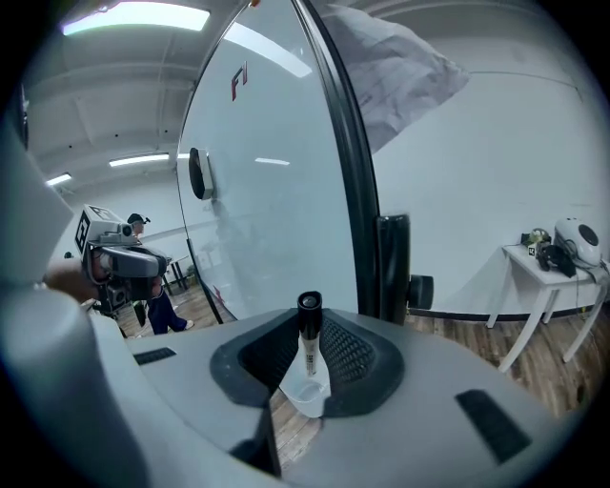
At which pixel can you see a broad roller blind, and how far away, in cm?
I don't see a broad roller blind.
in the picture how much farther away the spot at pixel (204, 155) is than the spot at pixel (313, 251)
By about 11.3 centimetres.
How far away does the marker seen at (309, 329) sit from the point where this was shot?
Roughly 10.0 centimetres.
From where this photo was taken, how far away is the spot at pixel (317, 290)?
I'd estimate 15.2 centimetres.
